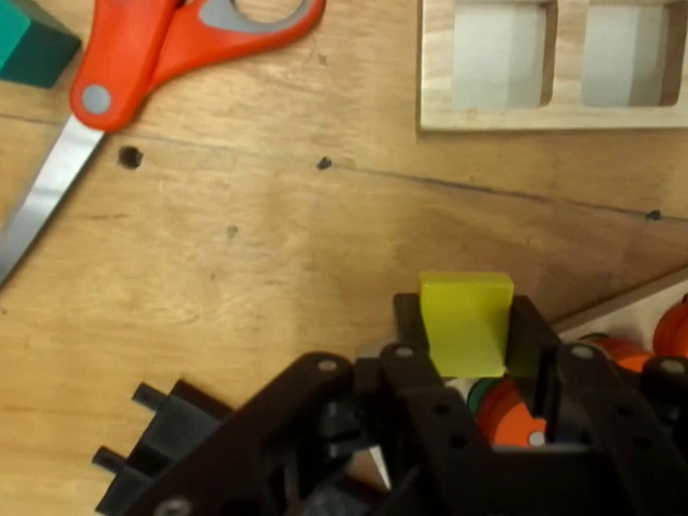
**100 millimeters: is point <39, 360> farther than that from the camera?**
yes

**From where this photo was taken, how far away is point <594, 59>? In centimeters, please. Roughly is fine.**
20

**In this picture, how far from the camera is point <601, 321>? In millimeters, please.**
214

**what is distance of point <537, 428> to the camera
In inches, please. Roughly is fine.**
8

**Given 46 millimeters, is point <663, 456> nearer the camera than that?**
no

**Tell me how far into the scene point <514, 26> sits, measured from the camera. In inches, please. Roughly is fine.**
8

